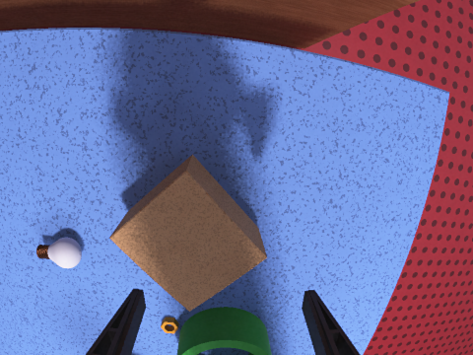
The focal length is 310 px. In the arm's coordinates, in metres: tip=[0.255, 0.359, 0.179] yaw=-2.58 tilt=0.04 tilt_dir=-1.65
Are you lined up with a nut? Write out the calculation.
Nut: at (168, 327)
Spot straight below the gripper: (221, 227)
Offset right in the picture ≈ -0.056 m
Offset up in the picture ≈ -0.141 m
Picture right, in the arm's axes = (cos(yaw), sin(yaw)) = (cos(-2.58), sin(-2.58)) = (-0.846, -0.533)
Picture up, in the arm's axes = (-sin(yaw), cos(yaw)) = (0.533, -0.846)
Move = offset right × picture right + offset up × picture up = -0.056 × (-0.846, -0.533) + (-0.141) × (0.533, -0.846) = (-0.028, 0.149) m
Goal = tip + move = (0.255, 0.359) + (-0.028, 0.149) = (0.227, 0.508) m
Distance to move = √((-0.028)² + 0.149²) = 0.152 m
Lined up (within 0.02 m)? 0.152 ≥ 0.02, so no
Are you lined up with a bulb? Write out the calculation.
Bulb: at (61, 252)
Spot straight below the gripper: (221, 227)
Offset right in the picture ≈ -0.142 m
Offset up in the picture ≈ -0.041 m
Picture right, in the arm's axes = (cos(yaw), sin(yaw)) = (cos(-2.58), sin(-2.58)) = (-0.846, -0.533)
Picture up, in the arm's axes = (-sin(yaw), cos(yaw)) = (0.533, -0.846)
Move = offset right × picture right + offset up × picture up = -0.142 × (-0.846, -0.533) + (-0.041) × (0.533, -0.846) = (0.098, 0.110) m
Goal = tip + move = (0.255, 0.359) + (0.098, 0.110) = (0.353, 0.469) m
Distance to move = √(0.098² + 0.110²) = 0.147 m
Lined up (within 0.02 m)? 0.147 ≥ 0.02, so no
